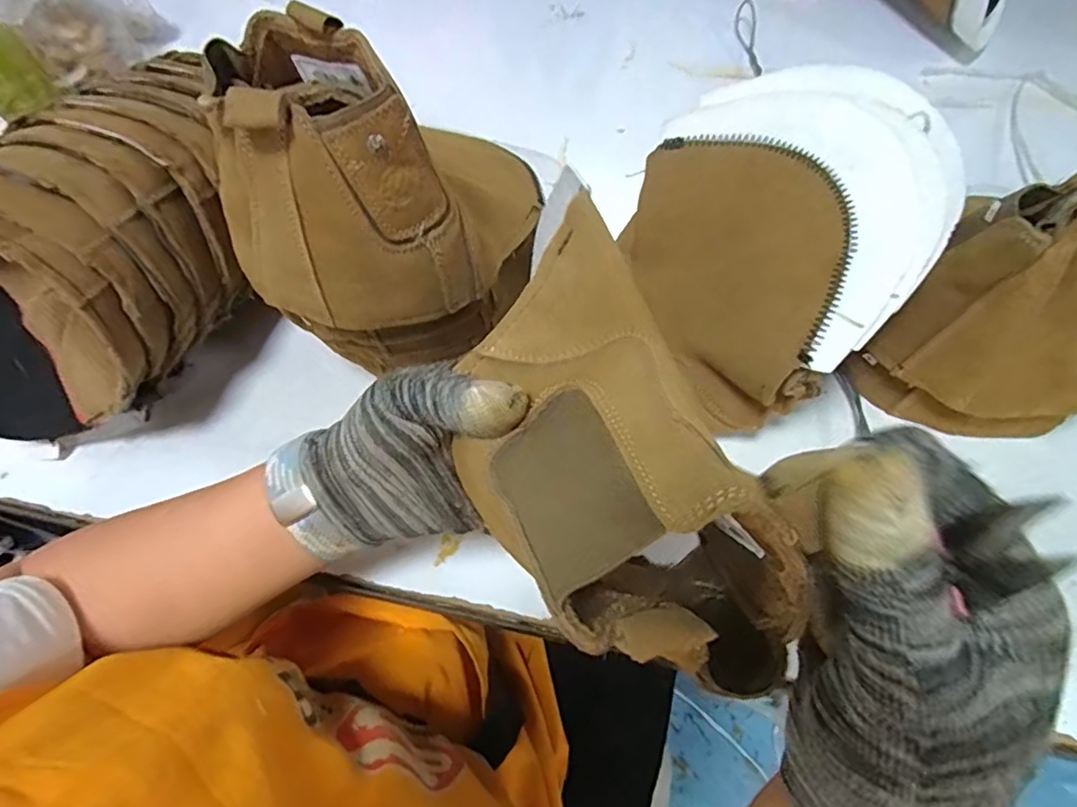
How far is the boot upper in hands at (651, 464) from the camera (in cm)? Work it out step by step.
Edge pixels: (516, 299), (782, 686)
Physical size ≈ 17.4 cm
Apparent size = √((782 - 516)² + (686 - 299)²) = 470 px
Focal length ≈ 580 px
Distance = focal length · physical size / apparent size = 580 · 17.4 / 470 = 21.5 cm
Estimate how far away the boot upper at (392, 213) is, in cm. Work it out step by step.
Edge pixels: (202, 49), (518, 298)
Physical size ≈ 23.4 cm
Apparent size = √((518 - 202)² + (298 - 49)²) = 402 px
Distance = focal length · physical size / apparent size = 580 · 23.4 / 402 = 33.8 cm
